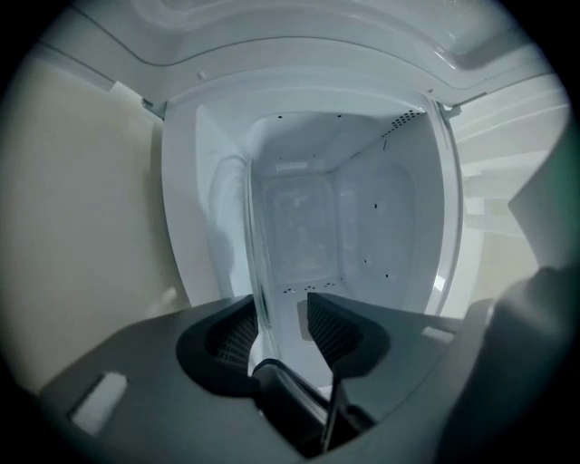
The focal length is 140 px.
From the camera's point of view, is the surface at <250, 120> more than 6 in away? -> No.
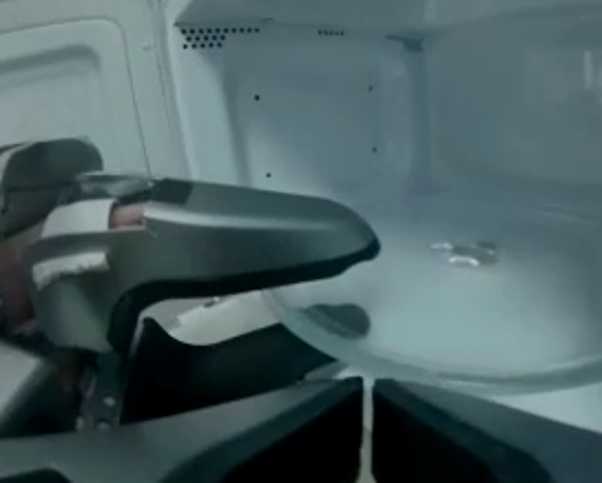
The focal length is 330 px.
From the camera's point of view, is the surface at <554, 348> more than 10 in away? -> No.
